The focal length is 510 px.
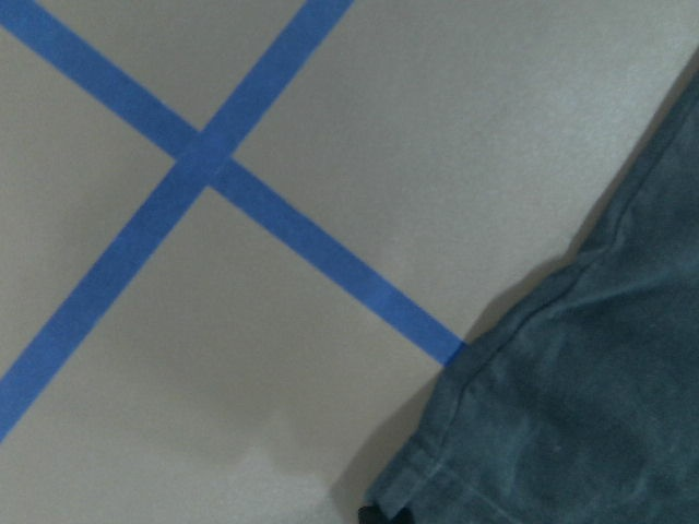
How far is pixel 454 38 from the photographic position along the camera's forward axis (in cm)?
15.3

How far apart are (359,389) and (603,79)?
0.414 feet

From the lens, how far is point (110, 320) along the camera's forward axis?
14.0 centimetres

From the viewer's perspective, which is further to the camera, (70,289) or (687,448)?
(687,448)

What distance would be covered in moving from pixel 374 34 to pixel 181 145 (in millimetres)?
64

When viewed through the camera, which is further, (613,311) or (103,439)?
(613,311)

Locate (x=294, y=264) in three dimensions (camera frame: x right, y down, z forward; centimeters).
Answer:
(-1.6, 0.0, 14.9)

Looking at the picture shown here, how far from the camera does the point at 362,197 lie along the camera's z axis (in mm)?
151

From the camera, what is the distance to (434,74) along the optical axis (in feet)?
0.50

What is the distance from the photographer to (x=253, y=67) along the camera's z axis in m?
0.14

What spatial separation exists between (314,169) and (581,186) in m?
0.09

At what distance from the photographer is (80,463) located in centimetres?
14.1

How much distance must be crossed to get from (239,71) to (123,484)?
4.76 inches

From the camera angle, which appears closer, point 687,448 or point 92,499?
point 92,499

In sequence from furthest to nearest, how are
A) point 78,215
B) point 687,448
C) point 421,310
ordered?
point 687,448 → point 421,310 → point 78,215

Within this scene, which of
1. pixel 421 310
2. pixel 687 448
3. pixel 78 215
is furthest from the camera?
pixel 687 448

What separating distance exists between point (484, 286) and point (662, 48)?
10.0 centimetres

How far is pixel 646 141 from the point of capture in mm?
169

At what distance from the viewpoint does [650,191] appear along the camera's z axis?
16.9cm

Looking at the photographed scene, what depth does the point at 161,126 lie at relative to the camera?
0.452 feet

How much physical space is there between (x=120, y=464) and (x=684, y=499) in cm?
19.3

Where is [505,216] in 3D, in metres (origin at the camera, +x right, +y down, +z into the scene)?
(0.049, -0.015, 0.161)

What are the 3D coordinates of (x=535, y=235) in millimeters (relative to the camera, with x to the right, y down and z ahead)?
(60, -10, 164)
